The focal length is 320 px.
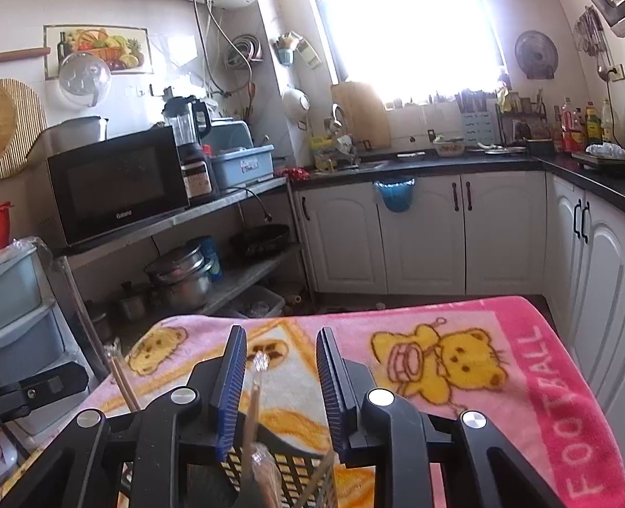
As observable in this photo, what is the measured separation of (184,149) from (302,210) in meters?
0.732

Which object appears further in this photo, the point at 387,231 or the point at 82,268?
the point at 387,231

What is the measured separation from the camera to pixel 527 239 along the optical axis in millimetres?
1180

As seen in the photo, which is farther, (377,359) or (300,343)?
(300,343)

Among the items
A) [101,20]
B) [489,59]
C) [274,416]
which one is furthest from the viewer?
[489,59]

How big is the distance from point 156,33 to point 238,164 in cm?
90.6

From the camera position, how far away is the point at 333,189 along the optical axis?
4.981ft

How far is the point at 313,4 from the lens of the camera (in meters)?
1.682

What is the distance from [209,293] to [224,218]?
0.688 m

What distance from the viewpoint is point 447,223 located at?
1332mm

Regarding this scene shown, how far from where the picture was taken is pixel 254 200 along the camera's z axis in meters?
1.737

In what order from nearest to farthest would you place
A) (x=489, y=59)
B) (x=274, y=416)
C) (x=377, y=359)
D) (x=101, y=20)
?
(x=274, y=416)
(x=377, y=359)
(x=101, y=20)
(x=489, y=59)

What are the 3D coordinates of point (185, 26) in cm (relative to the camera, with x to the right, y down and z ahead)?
(-68.7, -131.8, 135.4)

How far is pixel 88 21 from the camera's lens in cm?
84.9

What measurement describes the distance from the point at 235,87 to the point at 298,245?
3.425ft

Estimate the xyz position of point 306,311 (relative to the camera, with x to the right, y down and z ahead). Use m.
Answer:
(-0.032, 0.302, 1.653)

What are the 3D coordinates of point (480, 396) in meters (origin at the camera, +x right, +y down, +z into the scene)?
(0.217, 0.177, 0.330)

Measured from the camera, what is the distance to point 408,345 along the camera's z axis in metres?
0.469

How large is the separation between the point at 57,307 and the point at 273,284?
44.67 inches

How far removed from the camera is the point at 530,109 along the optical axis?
130.0 centimetres

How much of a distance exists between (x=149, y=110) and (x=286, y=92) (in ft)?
2.795

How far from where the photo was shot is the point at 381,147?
185.3 cm
